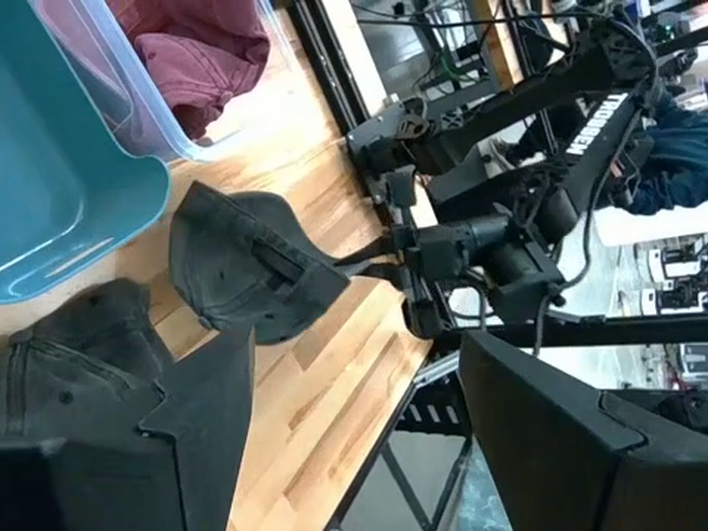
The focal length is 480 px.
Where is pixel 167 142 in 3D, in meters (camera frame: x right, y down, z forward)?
(-0.144, -0.095, 0.361)

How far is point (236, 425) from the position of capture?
0.087 metres

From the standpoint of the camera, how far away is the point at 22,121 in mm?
401

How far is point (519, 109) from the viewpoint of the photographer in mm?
668

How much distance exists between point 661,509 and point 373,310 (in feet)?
2.431

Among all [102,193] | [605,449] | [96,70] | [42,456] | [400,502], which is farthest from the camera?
[400,502]

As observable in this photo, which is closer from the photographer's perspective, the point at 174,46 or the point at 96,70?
the point at 96,70

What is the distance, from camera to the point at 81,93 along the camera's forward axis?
0.382 meters

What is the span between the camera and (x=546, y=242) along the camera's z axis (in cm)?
53.9

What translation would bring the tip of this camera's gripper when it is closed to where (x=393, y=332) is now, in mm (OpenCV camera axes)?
(62, 96, 721)

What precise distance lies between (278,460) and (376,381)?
0.234m

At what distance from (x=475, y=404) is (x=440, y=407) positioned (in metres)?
0.974

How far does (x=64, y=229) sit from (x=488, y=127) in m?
0.558

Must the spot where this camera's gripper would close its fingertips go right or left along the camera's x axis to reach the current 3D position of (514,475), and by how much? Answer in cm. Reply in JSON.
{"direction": "right", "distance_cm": 2.3}

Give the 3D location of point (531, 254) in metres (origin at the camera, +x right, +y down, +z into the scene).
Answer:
(0.187, -0.012, 0.513)

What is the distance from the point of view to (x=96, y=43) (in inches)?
13.36

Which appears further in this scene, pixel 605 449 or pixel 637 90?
pixel 637 90

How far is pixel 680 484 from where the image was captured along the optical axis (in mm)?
52

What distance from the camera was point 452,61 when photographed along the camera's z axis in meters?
2.687

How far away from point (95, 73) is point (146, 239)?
0.177 meters

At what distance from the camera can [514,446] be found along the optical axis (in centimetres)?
8.4

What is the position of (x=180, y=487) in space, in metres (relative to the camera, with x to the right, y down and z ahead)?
(-0.023, 0.029, 0.061)

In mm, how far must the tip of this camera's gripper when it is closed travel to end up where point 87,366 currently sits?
341

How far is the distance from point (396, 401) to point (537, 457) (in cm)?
76.5

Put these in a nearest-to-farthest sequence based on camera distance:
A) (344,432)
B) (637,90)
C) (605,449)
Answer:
(605,449), (637,90), (344,432)

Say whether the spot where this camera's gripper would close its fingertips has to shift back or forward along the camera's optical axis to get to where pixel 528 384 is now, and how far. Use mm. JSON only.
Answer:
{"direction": "back", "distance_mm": 30}

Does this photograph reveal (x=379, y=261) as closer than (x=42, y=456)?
No
